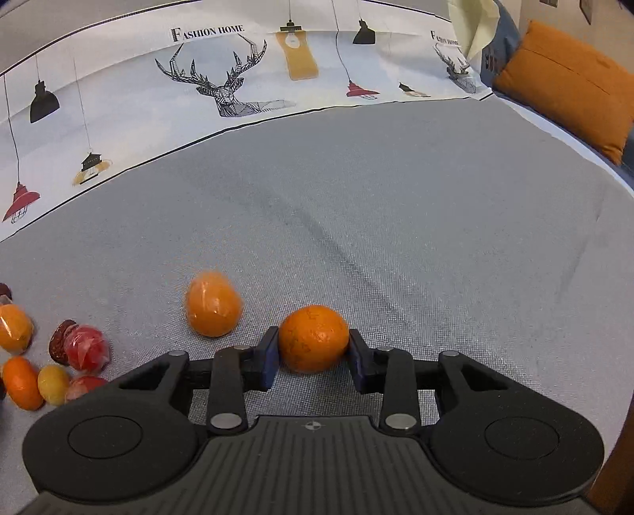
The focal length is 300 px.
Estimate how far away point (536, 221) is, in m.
0.234
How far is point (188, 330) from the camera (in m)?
0.155
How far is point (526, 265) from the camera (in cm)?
19.2
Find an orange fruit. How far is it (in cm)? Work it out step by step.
Position in the image: (313, 336)
Edges: (278, 338), (348, 338)
Size in the image = 348 - 278 = 70 px
True size ≈ 3.0 cm
Distance from the camera = focal length × true size / size in the image = 300 × 3.0 / 70 = 12.9 cm
